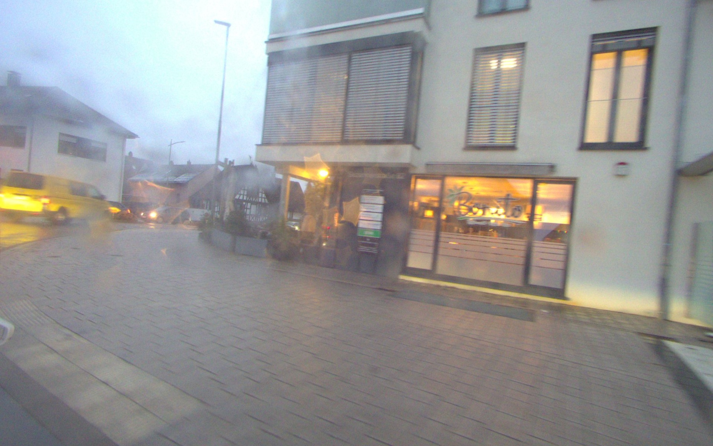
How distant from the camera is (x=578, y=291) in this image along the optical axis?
8.05 m

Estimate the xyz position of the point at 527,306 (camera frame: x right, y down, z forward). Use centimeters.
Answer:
(353, 148, 765)

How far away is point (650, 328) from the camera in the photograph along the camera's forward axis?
7073 mm

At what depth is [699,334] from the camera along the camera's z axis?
651cm

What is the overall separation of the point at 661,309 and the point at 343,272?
7153 mm

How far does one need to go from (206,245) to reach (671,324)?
1289cm

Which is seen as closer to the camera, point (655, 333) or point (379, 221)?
point (655, 333)

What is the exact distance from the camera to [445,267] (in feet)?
31.1

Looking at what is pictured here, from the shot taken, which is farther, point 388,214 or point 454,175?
point 388,214

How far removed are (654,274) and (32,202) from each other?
19709 millimetres

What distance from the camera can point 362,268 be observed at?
33.9ft

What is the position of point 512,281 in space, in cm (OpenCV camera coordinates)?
(372, 113, 882)

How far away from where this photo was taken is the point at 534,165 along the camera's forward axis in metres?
8.28

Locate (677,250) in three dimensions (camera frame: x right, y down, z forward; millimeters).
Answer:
(6400, 334, 7344)

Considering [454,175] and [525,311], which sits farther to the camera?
[454,175]

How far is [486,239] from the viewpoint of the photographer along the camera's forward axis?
29.8 feet

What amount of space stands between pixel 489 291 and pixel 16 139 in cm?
3876

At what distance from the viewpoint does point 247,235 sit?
12.2 metres

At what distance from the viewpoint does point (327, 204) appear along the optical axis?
10.9 metres

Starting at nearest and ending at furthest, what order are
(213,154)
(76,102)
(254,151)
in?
(254,151)
(213,154)
(76,102)

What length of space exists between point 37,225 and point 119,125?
2593cm

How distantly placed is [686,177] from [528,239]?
3.10 m

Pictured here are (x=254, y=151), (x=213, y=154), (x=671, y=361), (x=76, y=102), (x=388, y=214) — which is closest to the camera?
(x=671, y=361)
